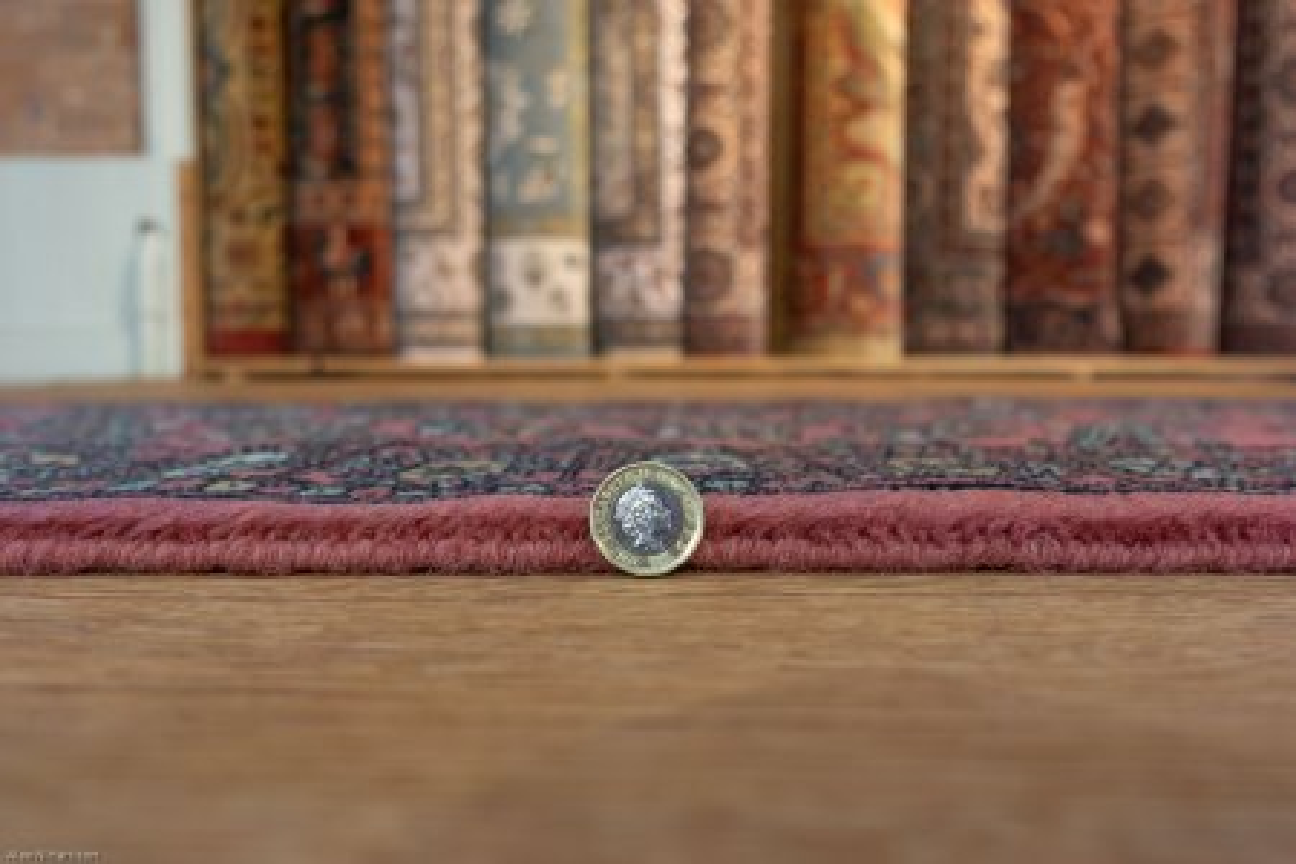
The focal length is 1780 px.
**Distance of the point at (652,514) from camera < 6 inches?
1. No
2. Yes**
1.

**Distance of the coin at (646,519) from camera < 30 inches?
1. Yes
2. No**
1.

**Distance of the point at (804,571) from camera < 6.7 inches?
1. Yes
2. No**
2.

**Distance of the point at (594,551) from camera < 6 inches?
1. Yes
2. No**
2.

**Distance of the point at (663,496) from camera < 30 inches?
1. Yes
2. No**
1.

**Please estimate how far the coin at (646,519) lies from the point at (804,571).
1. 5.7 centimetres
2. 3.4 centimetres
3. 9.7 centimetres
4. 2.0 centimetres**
2.

